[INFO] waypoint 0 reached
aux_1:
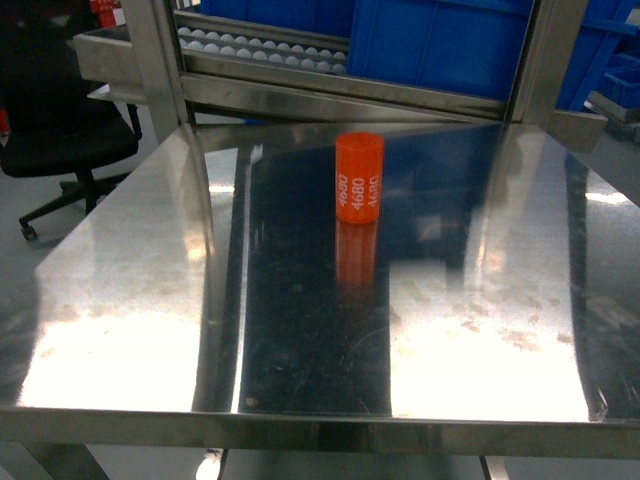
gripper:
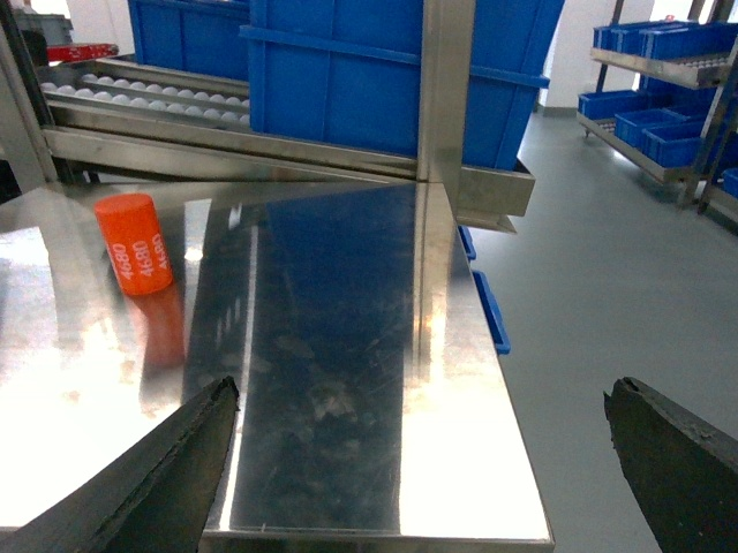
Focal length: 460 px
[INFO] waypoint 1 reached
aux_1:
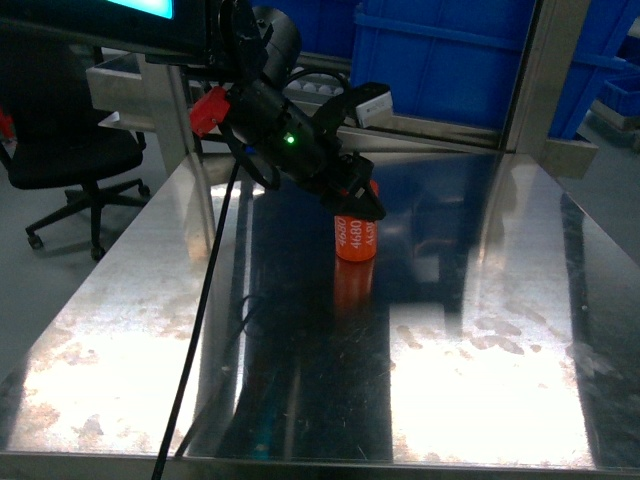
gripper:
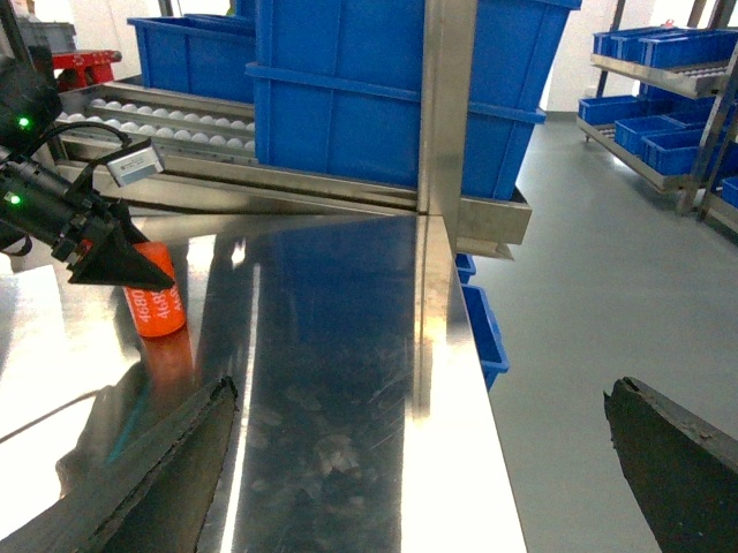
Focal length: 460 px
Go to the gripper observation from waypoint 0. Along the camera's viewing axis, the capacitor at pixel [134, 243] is 16 inches out.
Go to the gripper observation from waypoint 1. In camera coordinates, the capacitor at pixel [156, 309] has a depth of 17 inches.
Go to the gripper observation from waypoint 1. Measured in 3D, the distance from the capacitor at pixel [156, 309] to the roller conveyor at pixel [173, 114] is 33 inches.
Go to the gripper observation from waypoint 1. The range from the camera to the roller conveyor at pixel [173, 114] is 43 inches.
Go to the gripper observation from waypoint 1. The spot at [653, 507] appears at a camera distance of 3 inches.
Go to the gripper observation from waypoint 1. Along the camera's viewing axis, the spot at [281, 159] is 32 inches out.
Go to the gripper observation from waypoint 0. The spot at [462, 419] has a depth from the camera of 12 inches.
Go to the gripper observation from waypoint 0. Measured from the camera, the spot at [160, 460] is 3 inches away.
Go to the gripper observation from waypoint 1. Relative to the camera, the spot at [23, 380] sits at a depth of 16 inches.
